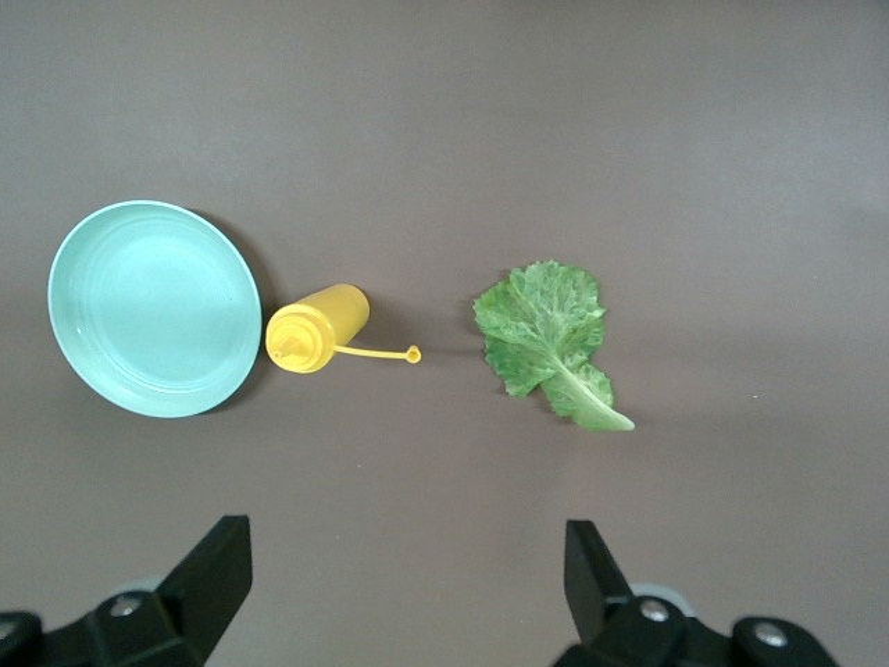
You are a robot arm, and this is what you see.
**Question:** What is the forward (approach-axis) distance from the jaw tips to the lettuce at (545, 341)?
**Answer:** 31.3 cm.

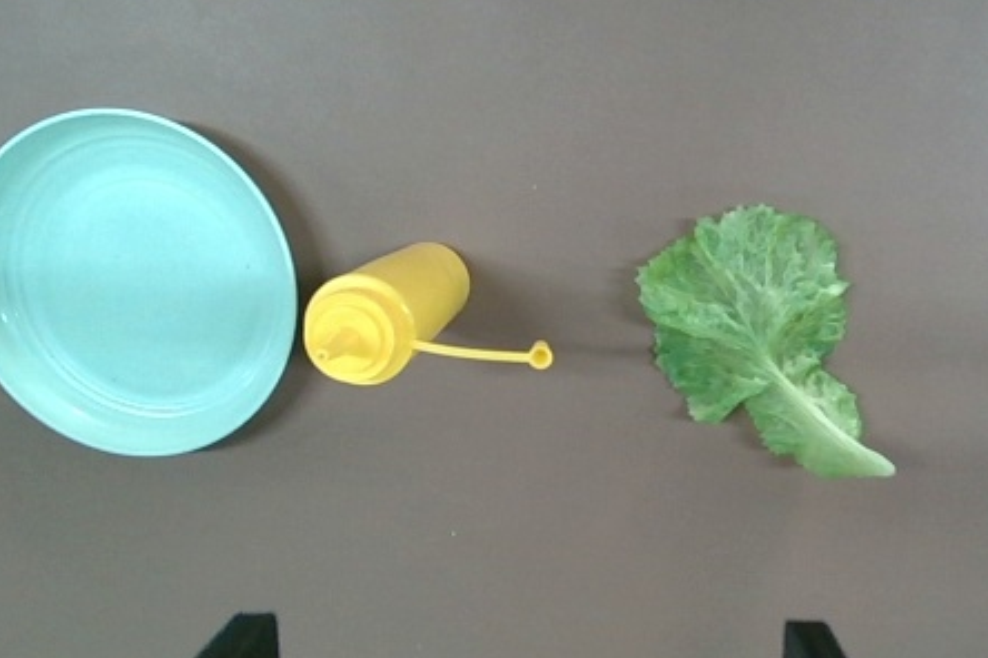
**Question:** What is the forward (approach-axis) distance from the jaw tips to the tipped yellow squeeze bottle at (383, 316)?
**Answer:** 19.5 cm.

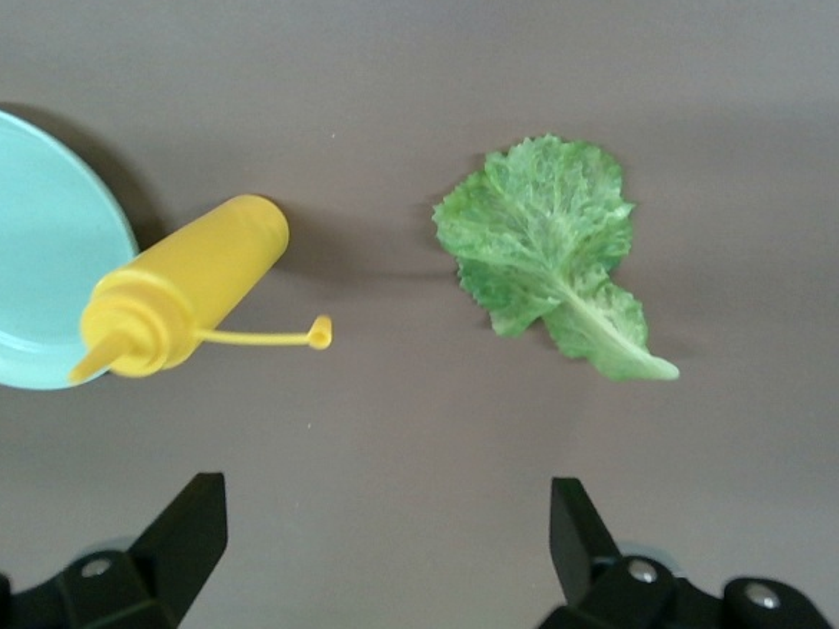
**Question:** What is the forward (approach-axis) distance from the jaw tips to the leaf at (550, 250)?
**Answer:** 17.1 cm.

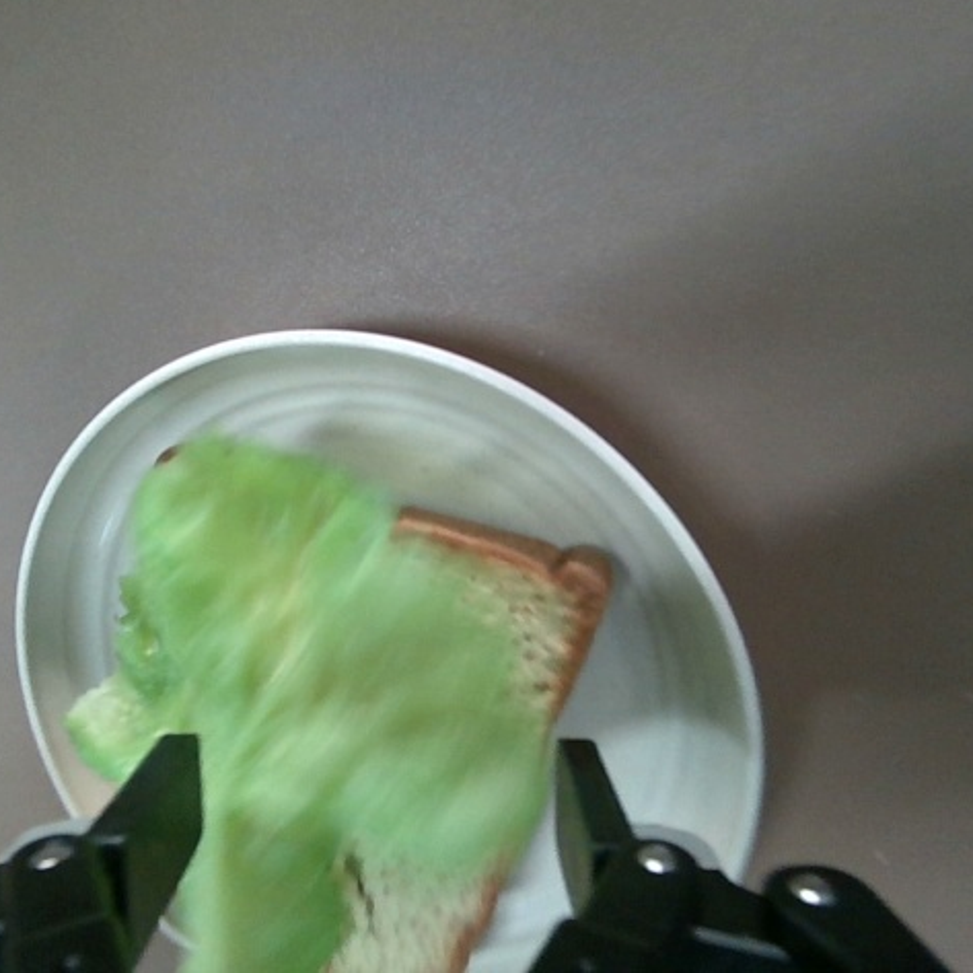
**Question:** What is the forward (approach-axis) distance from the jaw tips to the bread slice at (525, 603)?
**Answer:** 2.2 cm.

